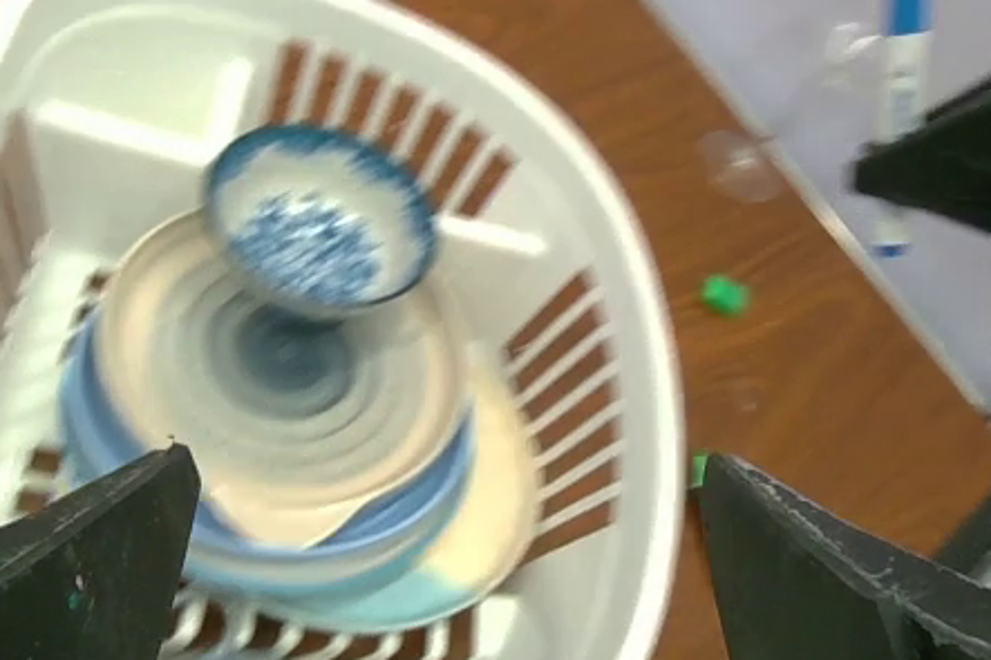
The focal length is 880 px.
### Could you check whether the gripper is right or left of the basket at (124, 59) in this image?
Right.

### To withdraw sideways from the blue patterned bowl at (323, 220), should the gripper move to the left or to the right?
Right.

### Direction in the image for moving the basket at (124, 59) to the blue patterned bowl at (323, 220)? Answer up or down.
Down.

